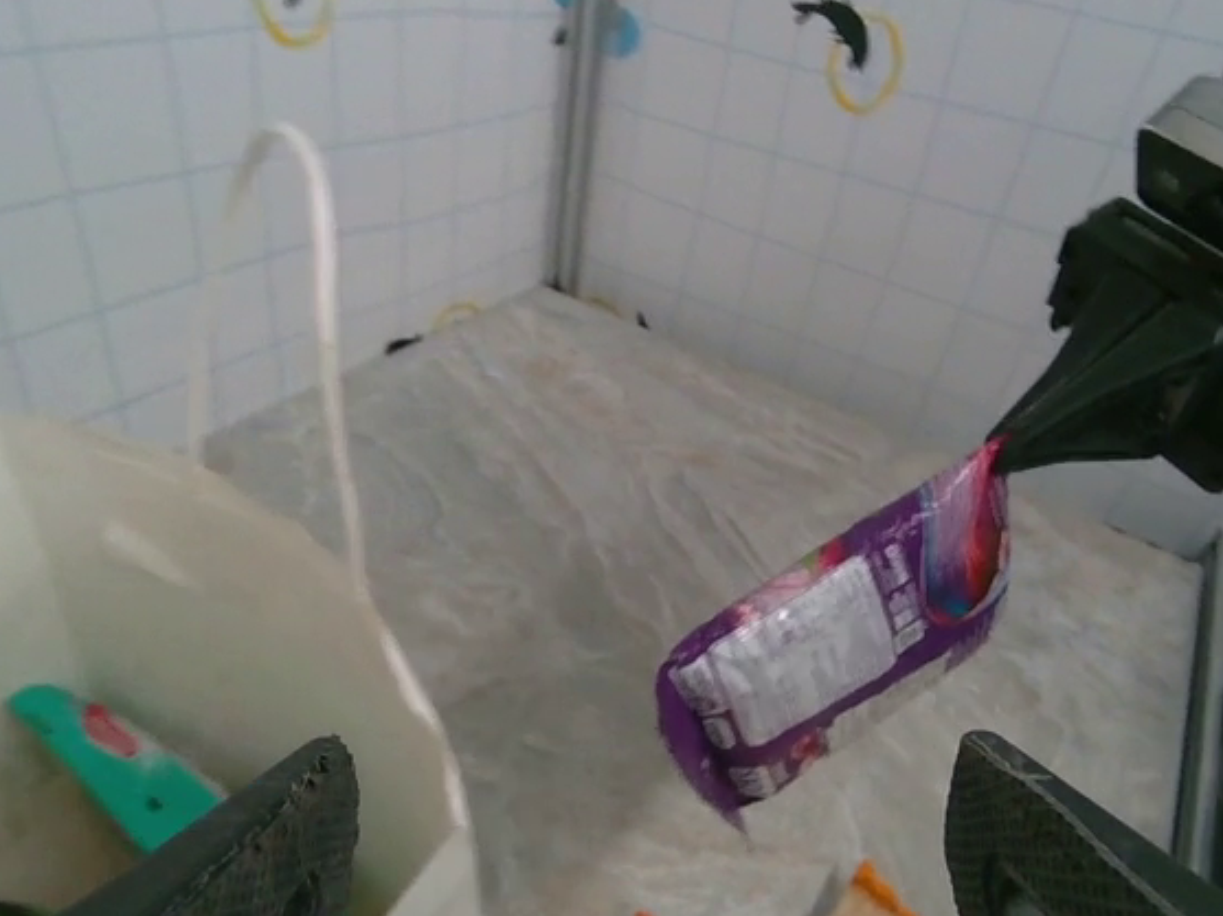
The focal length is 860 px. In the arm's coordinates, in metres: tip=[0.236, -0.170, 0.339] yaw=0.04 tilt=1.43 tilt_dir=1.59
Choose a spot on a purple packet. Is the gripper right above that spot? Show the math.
Purple packet: pixel (842, 657)
Going straight down, the gripper lands: below the picture
Offset right in the picture: about 0.085 m
Offset up in the picture: about 0.148 m
Picture right, in the arm's axes = (cos(yaw), sin(yaw)) = (cos(0.04), sin(0.04)) = (0.999, 0.040)
Picture up, in the arm's axes = (-sin(yaw), cos(yaw)) = (-0.040, 0.999)
Move = offset right * picture right + offset up * picture up = 0.085 * (0.999, 0.040) + 0.148 * (-0.040, 0.999) = (0.079, 0.151) m
Target = tip + move = (0.236, -0.170) + (0.079, 0.151) = (0.315, -0.019) m
Distance to move = sqrt(0.079^2 + 0.151^2) = 0.170 m
Lined up (within 0.02 m)? 0.170 >= 0.02, so no
